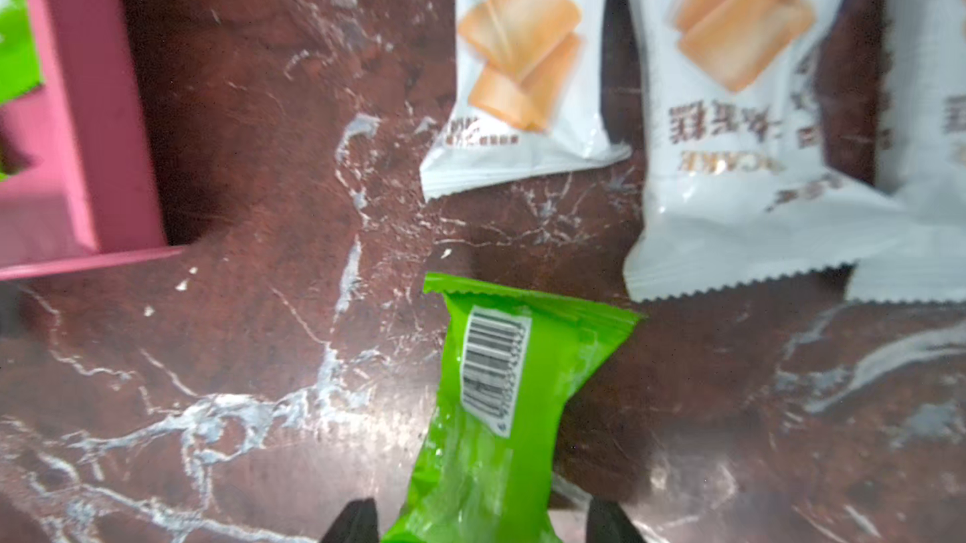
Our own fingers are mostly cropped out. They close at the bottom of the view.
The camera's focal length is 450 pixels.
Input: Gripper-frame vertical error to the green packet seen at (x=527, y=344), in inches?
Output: Up by 1.1 inches
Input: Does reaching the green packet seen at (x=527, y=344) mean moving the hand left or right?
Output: Right
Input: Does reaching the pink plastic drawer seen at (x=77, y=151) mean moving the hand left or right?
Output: Left
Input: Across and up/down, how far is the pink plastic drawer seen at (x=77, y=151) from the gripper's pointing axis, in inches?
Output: Left by 3.7 inches, up by 2.5 inches
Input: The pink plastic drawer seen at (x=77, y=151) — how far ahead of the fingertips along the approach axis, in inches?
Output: 1.7 inches
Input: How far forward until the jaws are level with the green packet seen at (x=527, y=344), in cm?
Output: 2.2 centimetres
